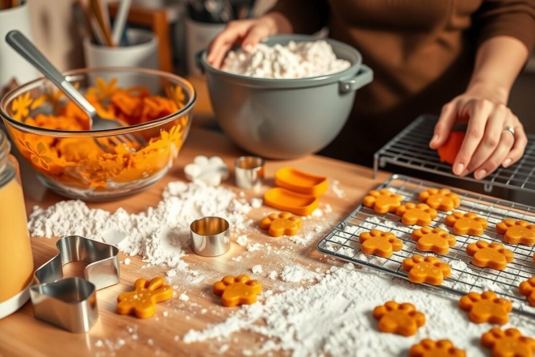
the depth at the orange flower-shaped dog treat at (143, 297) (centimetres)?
About 87.0 centimetres.
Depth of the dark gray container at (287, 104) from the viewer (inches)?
About 42.7 inches.
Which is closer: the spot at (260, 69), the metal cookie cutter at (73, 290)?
The metal cookie cutter at (73, 290).
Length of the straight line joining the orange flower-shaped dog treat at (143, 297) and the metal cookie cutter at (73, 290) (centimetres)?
About 7.0 centimetres.
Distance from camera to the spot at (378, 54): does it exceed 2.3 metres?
No.
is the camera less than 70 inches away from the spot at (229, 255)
Yes.
